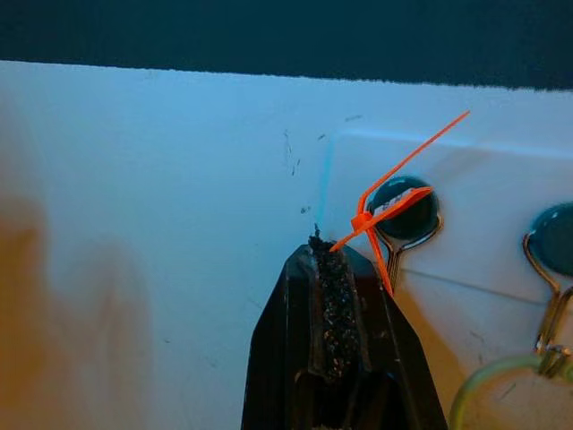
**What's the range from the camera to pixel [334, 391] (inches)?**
2.5 inches.

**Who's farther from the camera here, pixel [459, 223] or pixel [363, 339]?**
Pixel [459, 223].

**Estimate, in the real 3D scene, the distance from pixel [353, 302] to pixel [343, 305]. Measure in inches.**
0.1 inches.

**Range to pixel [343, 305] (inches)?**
3.0 inches.

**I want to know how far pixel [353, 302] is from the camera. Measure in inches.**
3.0 inches.

